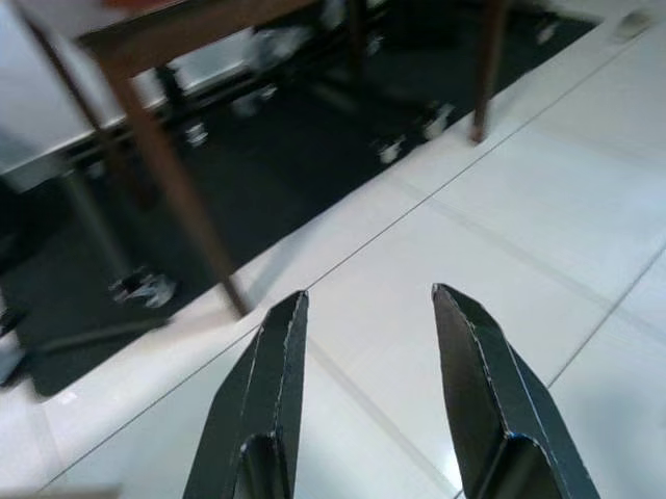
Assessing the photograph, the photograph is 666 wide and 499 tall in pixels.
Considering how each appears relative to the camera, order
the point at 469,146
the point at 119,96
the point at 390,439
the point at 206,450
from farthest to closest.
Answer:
1. the point at 469,146
2. the point at 390,439
3. the point at 119,96
4. the point at 206,450

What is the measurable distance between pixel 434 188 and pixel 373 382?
61.2cm

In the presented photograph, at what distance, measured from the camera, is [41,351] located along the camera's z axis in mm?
1014

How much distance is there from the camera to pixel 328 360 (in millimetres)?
937

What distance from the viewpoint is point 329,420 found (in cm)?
85.8

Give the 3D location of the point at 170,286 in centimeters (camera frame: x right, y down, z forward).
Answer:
(-41.9, 9.7, 106.7)

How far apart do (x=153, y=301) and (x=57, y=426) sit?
12.78 inches

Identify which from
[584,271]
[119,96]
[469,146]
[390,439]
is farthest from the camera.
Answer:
[469,146]

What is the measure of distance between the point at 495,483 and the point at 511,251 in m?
1.08

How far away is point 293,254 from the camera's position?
1.14 metres

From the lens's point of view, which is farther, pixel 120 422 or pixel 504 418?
pixel 120 422

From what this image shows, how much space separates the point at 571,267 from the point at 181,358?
0.95m

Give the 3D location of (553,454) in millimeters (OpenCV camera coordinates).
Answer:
(33, 32, 65)

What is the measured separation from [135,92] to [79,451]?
29.38 inches

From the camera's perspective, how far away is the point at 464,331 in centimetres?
9.0

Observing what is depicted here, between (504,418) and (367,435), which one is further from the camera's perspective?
(367,435)

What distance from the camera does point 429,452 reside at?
80.2 cm

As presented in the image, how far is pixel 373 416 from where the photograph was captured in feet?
2.81

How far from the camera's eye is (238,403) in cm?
7.3

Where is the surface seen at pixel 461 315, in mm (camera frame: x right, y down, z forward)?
(27, 15, 92)

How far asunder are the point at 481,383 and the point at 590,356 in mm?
976

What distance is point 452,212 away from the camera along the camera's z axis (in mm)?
1179

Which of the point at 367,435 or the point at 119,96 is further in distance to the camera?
the point at 367,435
